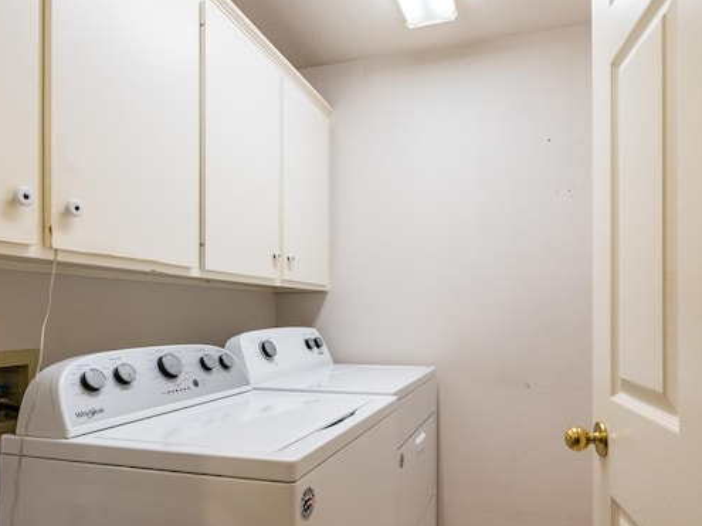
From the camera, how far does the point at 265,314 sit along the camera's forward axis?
2.53 m

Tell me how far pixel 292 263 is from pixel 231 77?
0.75 metres

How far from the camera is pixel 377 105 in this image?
8.26 ft

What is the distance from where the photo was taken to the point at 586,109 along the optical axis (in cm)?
222

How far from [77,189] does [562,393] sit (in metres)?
2.01

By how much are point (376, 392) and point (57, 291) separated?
0.96 meters

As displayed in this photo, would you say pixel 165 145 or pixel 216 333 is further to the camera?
pixel 216 333

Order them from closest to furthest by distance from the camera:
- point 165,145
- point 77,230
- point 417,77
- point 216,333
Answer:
point 77,230
point 165,145
point 216,333
point 417,77

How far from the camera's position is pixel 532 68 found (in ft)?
7.57

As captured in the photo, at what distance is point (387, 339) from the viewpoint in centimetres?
245

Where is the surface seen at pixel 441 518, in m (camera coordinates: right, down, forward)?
(0.42, 1.18, 2.31)

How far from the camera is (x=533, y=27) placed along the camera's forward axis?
7.45 feet

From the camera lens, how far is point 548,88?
7.49 feet

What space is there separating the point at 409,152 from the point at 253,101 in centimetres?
95

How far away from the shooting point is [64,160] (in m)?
1.00

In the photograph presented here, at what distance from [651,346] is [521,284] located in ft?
4.83

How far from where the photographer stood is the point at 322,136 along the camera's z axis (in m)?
2.42

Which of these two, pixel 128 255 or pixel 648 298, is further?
pixel 128 255

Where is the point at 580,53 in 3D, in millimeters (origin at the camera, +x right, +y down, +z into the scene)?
(998, -911, 2240)

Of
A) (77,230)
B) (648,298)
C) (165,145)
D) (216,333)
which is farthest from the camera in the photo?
(216,333)

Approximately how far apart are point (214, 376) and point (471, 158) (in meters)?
1.53

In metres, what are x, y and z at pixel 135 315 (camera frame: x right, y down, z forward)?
(-0.69, 0.17, 1.62)
